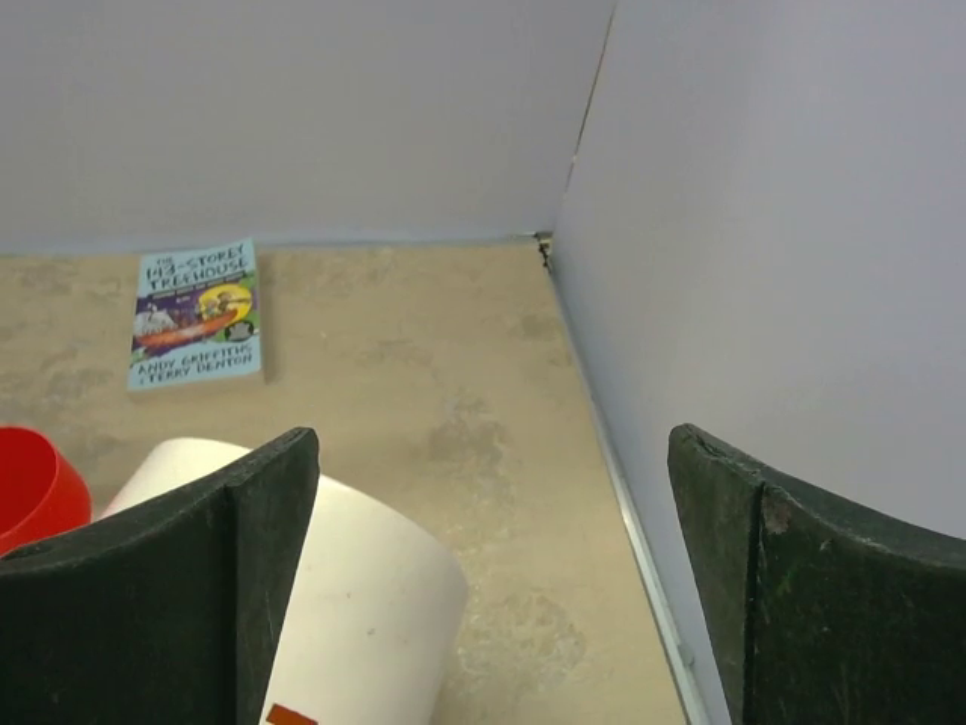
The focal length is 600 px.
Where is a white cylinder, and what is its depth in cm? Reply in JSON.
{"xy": [378, 603], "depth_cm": 29.1}
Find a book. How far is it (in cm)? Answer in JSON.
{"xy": [196, 308], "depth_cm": 65.0}
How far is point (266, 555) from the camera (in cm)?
11.7
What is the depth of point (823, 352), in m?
0.376
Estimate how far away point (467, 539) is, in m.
0.557
